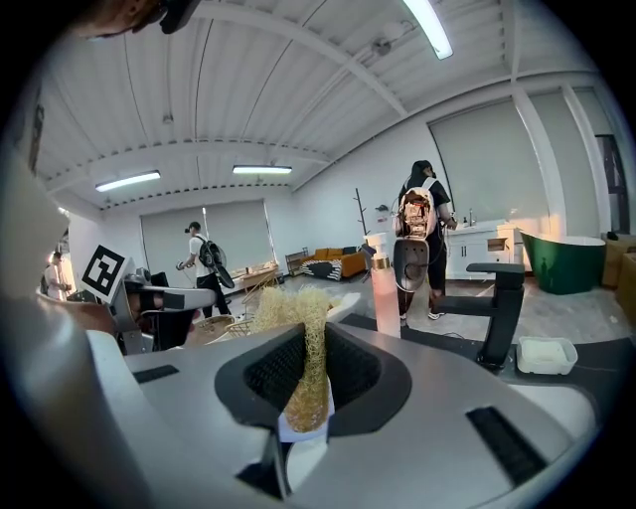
how far is it pixel 297,160 to pixel 315,178
A) 79 centimetres B) 43 centimetres
A
how far is it pixel 344,205 to pixel 236,147
A) 248 centimetres B) 65 centimetres C) 127 centimetres
A
how far is it pixel 285,122 to pixel 231,149
A) 52 centimetres B) 27 centimetres C) 187 centimetres D) 98 centimetres
D
What's the depth to pixel 283,183?
A) 233 centimetres B) 447 centimetres
B
Estimate the distance from the camera to pixel 285,122.
A) 129 centimetres B) 194 centimetres
B
Quick sanity check: pixel 344,205 more than 200 centimetres out from the camera?
A) Yes B) No
A
Tell me whether pixel 315,178 is closer to the camera than pixel 236,147.
A) No B) Yes
A
Identify whichever of pixel 297,160 and pixel 231,149 lies farther from the camera.
A) pixel 297,160 B) pixel 231,149
A
